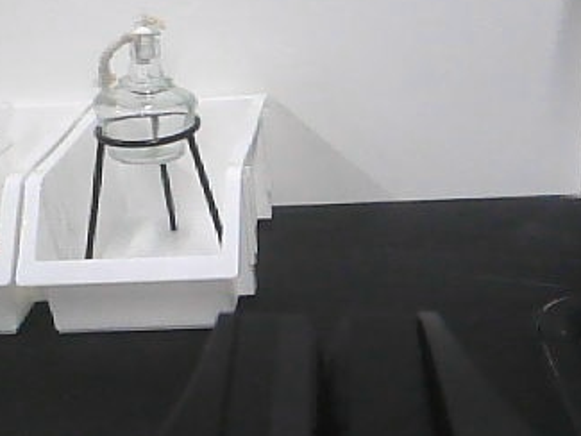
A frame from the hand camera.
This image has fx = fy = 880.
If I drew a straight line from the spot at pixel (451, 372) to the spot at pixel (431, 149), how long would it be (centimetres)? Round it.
73 cm
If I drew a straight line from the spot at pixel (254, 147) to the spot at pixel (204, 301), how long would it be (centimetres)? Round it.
15 cm
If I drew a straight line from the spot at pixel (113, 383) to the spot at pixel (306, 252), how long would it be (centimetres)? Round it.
21 cm
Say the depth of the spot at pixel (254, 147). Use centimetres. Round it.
73 cm
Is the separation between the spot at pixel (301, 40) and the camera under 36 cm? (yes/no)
no
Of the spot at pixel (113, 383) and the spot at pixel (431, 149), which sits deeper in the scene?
the spot at pixel (431, 149)
